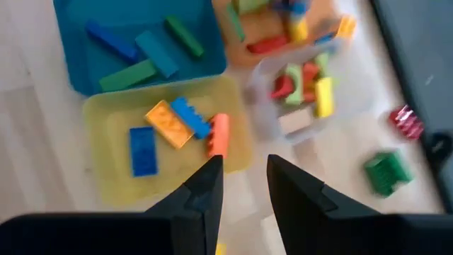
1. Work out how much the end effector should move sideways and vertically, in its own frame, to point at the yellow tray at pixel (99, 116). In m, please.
0.189 left, 0.040 down
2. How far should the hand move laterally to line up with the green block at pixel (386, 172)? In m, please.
0.275 right
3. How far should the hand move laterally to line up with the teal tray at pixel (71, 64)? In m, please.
0.204 left
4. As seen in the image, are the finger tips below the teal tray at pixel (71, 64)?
yes
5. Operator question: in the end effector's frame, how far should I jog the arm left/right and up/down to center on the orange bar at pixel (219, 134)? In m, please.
0.024 left, 0.069 down
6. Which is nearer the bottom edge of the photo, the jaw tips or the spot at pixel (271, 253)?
the spot at pixel (271, 253)
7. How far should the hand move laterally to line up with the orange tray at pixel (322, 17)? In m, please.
0.155 right
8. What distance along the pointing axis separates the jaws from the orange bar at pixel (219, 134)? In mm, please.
211
